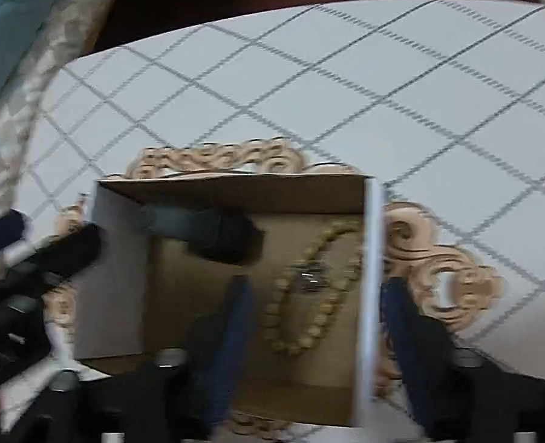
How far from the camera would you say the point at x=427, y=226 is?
224 mm
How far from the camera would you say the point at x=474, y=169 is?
220 mm
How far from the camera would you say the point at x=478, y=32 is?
235 mm
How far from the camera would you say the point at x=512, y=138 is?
214 mm
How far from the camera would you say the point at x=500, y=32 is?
229 mm
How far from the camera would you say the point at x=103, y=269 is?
232 mm
